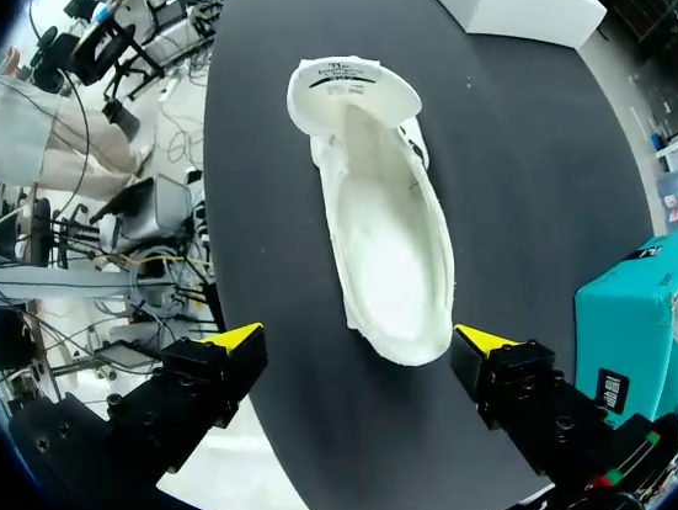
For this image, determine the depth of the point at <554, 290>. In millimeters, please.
Roughly 226 millimeters from the viewpoint.
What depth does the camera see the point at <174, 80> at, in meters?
Somewhere near 1.175 meters.
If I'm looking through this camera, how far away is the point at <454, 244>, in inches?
9.6 inches.
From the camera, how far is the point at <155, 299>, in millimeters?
Looks like 875 millimeters.
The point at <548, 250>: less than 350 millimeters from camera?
Yes
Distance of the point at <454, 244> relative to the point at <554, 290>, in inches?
Straight line: 5.7 inches.
